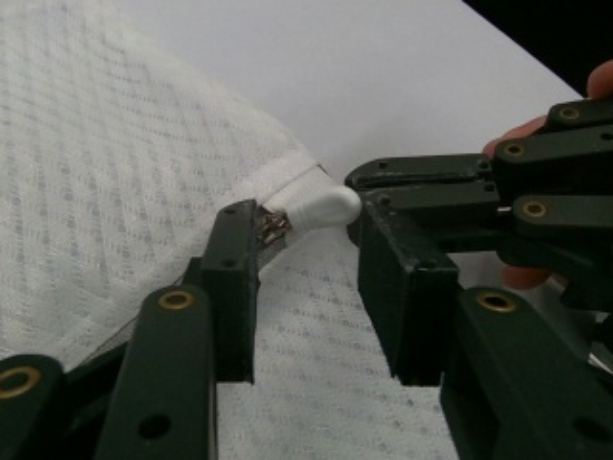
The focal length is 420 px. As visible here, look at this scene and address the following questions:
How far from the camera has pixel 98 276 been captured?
0.108 meters

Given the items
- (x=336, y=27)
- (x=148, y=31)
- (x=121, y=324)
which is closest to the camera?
(x=121, y=324)

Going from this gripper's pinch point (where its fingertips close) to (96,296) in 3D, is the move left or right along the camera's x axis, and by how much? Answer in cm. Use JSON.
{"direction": "left", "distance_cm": 5.5}

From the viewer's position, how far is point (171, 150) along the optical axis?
5.44 inches

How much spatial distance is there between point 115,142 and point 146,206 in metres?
0.031

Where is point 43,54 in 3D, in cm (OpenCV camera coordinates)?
(-9.6, -6.4, 14.2)

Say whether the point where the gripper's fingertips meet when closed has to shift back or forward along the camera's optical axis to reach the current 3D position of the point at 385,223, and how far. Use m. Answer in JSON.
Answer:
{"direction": "back", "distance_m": 0.026}

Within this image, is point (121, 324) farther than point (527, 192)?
No

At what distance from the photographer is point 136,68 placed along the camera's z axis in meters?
0.152

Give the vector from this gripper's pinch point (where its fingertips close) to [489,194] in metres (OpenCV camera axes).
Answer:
(0.049, -0.016, 0.002)

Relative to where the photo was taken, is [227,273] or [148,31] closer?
[227,273]

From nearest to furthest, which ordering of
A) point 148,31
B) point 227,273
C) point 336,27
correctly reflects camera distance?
point 227,273 < point 148,31 < point 336,27

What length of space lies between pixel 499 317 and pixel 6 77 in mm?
160

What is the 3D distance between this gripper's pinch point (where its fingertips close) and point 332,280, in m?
0.034

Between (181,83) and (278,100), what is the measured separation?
45mm

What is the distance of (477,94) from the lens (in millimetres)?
265

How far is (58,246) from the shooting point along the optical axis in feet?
0.360

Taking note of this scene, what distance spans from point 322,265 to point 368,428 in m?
0.052

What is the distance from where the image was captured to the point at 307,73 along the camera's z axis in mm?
201

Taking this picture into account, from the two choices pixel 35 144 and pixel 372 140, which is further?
pixel 372 140

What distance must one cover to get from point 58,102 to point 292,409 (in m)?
0.126

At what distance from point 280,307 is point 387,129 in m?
0.116

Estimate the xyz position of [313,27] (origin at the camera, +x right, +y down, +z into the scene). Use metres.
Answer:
(0.003, -0.109, 0.224)

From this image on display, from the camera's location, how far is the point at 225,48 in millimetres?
184

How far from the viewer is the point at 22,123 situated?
4.88 inches

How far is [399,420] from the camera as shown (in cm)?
13.1

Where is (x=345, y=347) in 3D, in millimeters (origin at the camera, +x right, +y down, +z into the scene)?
(12, 38, 134)
